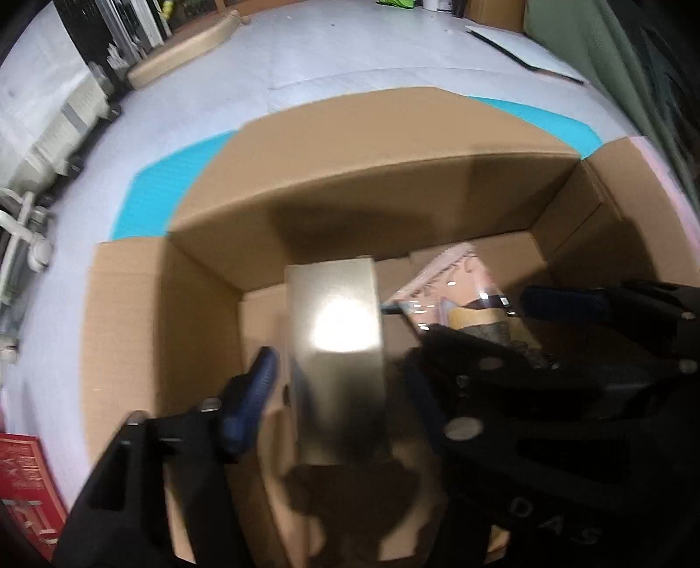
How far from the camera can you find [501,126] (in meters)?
0.122

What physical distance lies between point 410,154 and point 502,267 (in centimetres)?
11.3

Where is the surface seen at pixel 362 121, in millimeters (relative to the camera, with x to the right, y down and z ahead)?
(12, -97, 143)

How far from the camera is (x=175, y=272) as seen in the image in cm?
11.6

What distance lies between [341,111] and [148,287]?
6.67 inches

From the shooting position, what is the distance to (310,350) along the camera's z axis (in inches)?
4.46

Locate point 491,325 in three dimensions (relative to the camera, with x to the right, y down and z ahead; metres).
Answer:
(0.080, 0.024, 0.127)

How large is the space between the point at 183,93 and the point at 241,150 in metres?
0.462

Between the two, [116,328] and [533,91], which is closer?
[116,328]

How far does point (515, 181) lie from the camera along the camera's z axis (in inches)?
4.95

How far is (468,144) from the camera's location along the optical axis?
0.106 meters

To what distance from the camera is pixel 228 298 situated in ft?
0.541

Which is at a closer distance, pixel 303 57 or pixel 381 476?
pixel 381 476

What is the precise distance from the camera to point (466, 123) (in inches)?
4.93

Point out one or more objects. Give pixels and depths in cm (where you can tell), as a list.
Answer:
- shiny gold carton (337, 358)
- tan cushion (184, 57)
- red printed box (22, 485)
- open cardboard box (394, 175): 11.0 cm

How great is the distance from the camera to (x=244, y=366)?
0.525 ft

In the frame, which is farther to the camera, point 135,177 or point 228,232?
point 135,177

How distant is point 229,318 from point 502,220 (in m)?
0.196
